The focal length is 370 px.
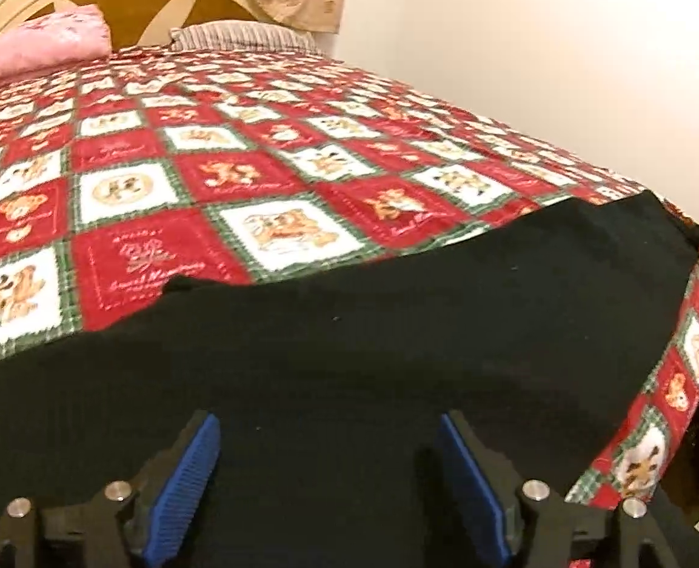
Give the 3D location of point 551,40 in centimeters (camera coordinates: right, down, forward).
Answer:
(91.8, -111.1, 121.7)

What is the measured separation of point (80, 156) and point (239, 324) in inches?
11.15

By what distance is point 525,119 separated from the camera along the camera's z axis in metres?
1.482

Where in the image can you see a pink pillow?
(39, 41)

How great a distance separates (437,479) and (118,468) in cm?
10.7

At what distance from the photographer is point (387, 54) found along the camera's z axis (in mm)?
1959

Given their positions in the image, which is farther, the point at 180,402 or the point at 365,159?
the point at 365,159

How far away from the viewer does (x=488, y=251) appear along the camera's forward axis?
0.735 feet

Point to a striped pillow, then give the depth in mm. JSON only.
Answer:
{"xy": [239, 34], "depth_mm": 1205}

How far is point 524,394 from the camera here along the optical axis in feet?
0.481

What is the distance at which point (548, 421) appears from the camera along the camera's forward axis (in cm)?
14.0

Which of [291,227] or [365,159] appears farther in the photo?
[365,159]

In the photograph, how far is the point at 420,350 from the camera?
0.501 feet

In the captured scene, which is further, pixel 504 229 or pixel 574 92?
pixel 574 92

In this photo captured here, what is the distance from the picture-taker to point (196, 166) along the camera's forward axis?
0.957 feet

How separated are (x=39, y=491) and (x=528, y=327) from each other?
226 millimetres

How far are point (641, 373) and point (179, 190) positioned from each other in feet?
1.128

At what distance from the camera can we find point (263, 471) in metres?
0.103

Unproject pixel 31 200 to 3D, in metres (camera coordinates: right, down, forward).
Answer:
(-0.252, -0.075, 0.212)
